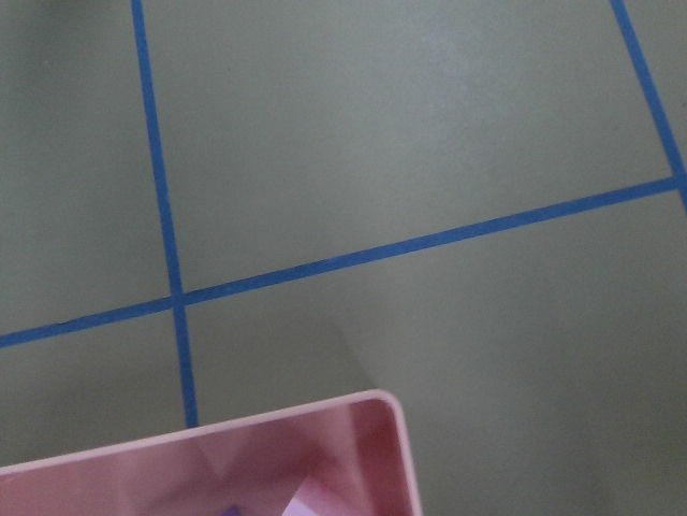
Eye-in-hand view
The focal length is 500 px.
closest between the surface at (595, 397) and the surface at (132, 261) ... The surface at (595, 397)
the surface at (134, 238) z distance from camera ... 408 mm
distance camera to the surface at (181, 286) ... 396 mm
